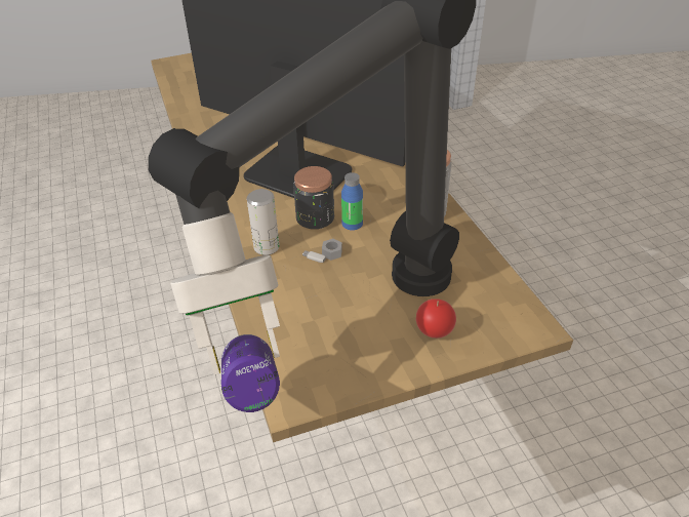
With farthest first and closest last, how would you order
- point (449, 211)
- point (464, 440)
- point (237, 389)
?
1. point (464, 440)
2. point (449, 211)
3. point (237, 389)

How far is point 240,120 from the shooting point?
2.738 feet

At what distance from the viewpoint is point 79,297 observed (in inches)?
88.93

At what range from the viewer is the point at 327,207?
4.338ft

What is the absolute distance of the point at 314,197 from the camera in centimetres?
129.0

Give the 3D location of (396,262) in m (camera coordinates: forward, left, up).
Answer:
(1.222, -0.099, -0.007)

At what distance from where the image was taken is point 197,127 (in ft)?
5.508

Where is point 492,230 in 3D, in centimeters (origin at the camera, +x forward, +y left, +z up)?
(250.6, -57.5, 11.0)

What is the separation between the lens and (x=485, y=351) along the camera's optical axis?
3.618 feet

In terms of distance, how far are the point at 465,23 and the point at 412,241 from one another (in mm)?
402

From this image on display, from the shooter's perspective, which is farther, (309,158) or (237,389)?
(309,158)

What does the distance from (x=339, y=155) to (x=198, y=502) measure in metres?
0.988

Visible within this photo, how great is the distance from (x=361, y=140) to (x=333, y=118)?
75mm

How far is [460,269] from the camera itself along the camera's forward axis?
1256 millimetres

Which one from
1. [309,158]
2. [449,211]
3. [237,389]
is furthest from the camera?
[309,158]

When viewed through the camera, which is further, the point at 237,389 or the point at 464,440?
the point at 464,440

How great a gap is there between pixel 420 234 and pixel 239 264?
0.380 meters

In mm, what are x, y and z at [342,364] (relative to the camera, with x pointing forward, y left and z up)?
(1084, 3, -181)

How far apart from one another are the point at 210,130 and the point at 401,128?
522mm

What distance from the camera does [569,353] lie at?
2.050 metres

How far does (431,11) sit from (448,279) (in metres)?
0.530

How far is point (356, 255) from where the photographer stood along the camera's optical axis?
1289mm
